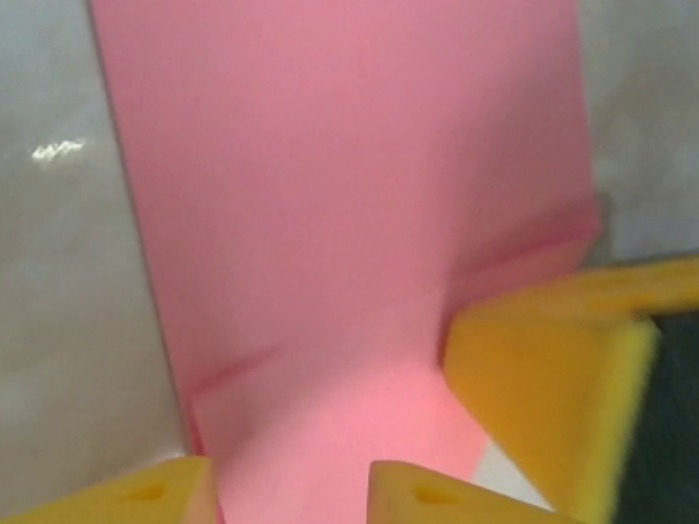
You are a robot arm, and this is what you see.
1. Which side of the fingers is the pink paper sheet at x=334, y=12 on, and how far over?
Right 0.006 metres
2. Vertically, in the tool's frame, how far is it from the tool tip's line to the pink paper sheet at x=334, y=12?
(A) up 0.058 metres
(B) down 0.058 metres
(A)
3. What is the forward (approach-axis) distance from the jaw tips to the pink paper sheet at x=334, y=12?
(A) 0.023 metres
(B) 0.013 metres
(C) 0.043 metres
(C)
